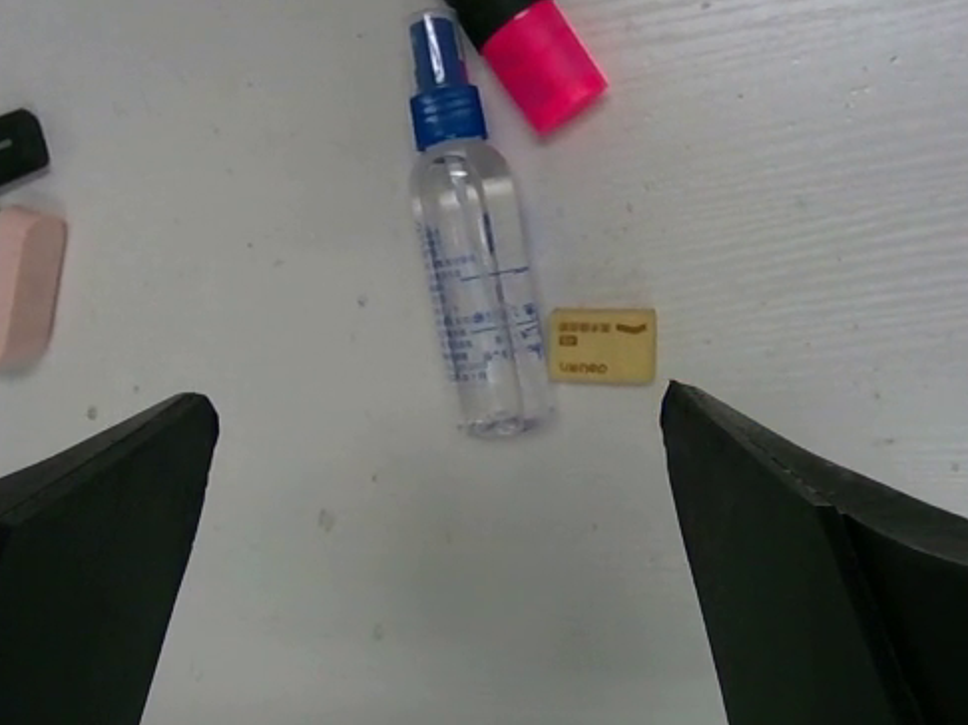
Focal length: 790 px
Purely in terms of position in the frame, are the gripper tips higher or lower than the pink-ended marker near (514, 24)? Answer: lower
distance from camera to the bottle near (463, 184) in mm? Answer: 240
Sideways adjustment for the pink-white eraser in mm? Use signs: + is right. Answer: -161
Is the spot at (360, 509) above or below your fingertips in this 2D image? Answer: below
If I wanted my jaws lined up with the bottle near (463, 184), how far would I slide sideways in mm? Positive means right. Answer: 6
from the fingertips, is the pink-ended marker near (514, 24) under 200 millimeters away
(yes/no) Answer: yes
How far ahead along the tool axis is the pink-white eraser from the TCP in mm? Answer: 113
